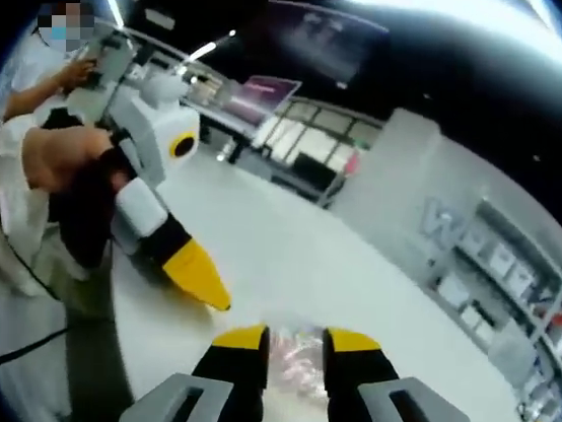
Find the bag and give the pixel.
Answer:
[298, 360]

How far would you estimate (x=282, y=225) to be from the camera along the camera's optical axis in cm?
46.1

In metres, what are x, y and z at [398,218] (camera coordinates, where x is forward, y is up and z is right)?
(2.529, -0.076, 1.535)

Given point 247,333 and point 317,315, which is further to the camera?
point 317,315

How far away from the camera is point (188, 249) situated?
0.375 ft

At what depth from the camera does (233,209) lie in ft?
1.229

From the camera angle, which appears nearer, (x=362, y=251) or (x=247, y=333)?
(x=247, y=333)

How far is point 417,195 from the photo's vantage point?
2.422 metres

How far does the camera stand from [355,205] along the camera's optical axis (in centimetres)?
288.1

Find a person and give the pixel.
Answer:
(13, 180)

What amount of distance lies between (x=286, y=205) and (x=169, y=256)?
0.585m

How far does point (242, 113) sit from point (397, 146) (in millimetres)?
2666

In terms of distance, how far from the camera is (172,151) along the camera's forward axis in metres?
0.162

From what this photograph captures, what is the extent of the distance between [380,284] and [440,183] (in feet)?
8.500

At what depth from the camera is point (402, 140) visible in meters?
2.617

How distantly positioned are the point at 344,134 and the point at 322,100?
1049mm

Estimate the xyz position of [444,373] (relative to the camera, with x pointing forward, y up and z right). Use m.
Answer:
(0.224, -0.301, 0.310)

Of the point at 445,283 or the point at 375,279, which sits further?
the point at 445,283

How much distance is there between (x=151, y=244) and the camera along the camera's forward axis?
107 millimetres
